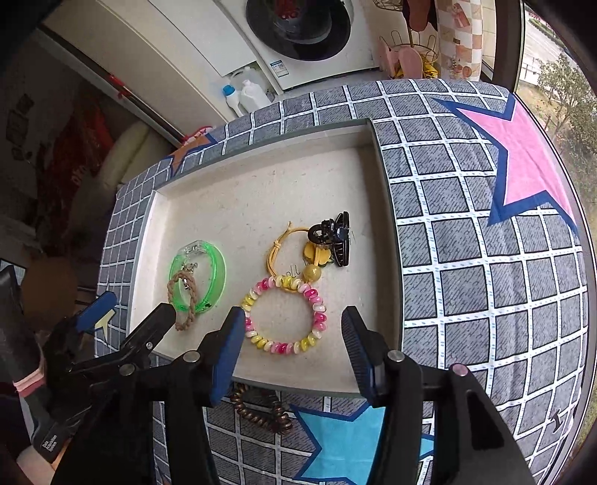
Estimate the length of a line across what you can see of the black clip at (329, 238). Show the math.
Physical span ≈ 3.0 cm
Opposite edges: (308, 238), (349, 238)
Apparent span = 349 − 308 = 41 px
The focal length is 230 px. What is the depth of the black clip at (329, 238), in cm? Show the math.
Depth = focal length × physical span / apparent span = 230 × 3.0 / 41 = 16.8 cm
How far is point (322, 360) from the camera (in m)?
0.161
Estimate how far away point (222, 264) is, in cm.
21.8
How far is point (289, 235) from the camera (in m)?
0.200
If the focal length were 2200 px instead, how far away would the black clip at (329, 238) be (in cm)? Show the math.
Depth = focal length × physical span / apparent span = 2200 × 3.0 / 41 = 161.0 cm
